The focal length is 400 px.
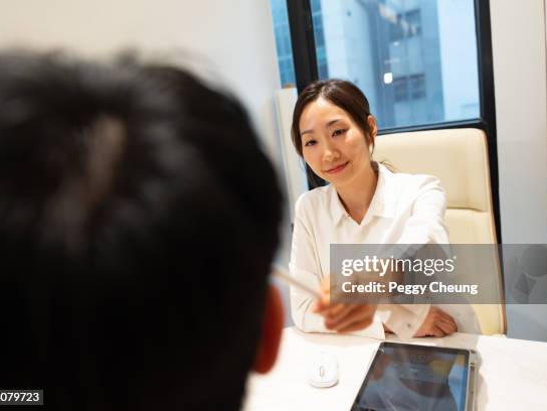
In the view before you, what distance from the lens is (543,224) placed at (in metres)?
1.85

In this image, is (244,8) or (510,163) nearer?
(510,163)

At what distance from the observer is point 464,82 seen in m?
2.02

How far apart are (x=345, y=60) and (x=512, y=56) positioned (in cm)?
90

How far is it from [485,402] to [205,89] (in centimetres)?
80

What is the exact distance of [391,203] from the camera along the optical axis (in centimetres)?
136

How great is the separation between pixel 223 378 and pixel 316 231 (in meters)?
1.24

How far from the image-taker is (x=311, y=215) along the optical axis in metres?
1.50

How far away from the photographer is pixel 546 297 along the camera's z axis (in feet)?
6.08

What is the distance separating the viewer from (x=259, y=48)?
2297 millimetres

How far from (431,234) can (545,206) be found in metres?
1.11

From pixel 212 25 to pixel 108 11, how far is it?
0.60m

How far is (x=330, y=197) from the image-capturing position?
4.91 feet

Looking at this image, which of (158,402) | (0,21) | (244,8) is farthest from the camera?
(244,8)

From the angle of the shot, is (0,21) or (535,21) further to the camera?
(535,21)

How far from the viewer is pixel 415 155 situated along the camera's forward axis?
4.96 ft

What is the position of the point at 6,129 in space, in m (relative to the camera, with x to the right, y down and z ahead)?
(-0.14, -0.04, 0.20)

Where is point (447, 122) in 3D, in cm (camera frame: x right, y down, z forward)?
(93, -44, 211)

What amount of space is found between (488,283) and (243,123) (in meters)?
1.40

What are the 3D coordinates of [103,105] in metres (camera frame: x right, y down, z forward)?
(-0.10, -0.06, 0.23)

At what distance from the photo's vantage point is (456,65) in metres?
2.02

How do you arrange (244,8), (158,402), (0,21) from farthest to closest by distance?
(244,8) > (0,21) > (158,402)

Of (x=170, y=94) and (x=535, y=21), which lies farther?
(x=535, y=21)
